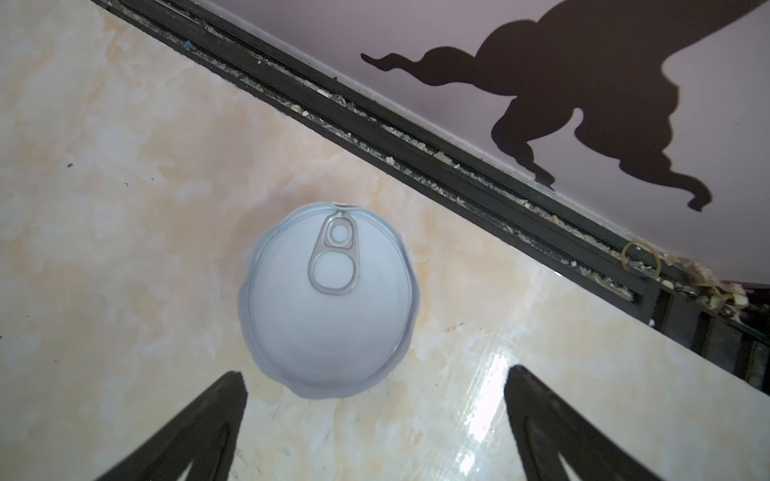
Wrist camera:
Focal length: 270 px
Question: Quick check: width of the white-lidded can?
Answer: ~7.3 centimetres.

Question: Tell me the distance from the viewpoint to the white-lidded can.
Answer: ~11.3 centimetres.

